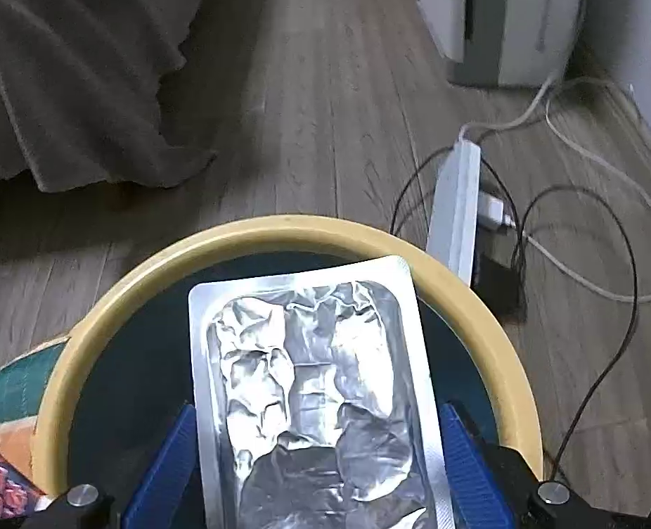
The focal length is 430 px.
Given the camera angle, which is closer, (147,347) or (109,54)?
(147,347)

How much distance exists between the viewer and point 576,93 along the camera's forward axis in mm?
681

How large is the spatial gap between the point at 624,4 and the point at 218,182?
742 mm

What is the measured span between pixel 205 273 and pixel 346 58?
2.372 ft

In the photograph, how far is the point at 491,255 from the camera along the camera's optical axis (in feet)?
1.711

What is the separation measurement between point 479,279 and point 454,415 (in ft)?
1.260

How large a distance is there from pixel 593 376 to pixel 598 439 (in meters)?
0.074

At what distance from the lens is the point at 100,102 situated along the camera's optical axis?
500 mm

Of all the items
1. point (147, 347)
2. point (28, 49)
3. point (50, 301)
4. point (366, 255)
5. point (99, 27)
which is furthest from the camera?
point (50, 301)

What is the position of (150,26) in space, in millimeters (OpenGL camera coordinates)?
(-296, 417, -620)

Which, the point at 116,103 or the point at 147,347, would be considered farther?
the point at 116,103

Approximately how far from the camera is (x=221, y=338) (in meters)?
0.125

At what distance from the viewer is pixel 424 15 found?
32.98 inches

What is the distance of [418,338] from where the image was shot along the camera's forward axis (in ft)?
0.398

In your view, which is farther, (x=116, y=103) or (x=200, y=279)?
(x=116, y=103)

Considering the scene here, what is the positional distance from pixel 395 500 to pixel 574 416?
1.329ft

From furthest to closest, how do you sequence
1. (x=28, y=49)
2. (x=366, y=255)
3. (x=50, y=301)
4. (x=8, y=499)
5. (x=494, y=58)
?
(x=494, y=58), (x=50, y=301), (x=28, y=49), (x=366, y=255), (x=8, y=499)

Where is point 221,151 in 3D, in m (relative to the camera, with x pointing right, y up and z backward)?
(-0.175, 0.194, -0.705)

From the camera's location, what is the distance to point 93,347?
0.728 ft

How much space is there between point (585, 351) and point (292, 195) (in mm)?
449

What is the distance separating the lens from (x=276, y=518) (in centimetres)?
10.0

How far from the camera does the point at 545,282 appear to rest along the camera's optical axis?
1.620 feet

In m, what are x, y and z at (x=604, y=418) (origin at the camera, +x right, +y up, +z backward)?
(0.317, -0.165, -0.390)
